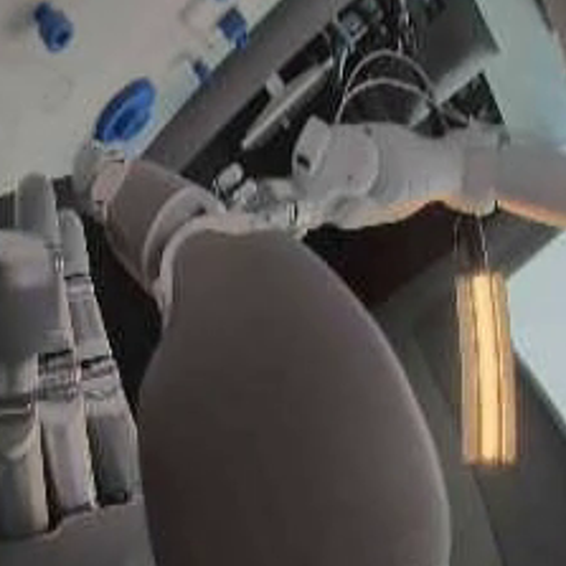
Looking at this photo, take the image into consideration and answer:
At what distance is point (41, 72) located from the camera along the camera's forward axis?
13.5 cm

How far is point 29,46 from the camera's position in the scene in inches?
4.33

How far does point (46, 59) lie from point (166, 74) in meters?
0.165

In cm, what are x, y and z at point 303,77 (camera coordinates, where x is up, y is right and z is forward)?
(85.7, 15.1, 173.8)

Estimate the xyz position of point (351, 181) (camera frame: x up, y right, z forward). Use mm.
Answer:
(93, 83, 405)

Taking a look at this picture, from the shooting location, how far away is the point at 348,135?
0.404 metres

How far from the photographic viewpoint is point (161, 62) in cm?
25.4

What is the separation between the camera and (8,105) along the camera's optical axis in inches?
5.18

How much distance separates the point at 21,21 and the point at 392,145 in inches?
17.03

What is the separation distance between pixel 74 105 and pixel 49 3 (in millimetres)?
106

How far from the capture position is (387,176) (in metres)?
0.441

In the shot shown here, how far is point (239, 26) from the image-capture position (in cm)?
26.6

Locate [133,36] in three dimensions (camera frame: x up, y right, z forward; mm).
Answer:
(132, -87, 187)

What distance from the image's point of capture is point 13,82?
0.400 ft

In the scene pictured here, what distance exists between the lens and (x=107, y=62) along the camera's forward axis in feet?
0.611
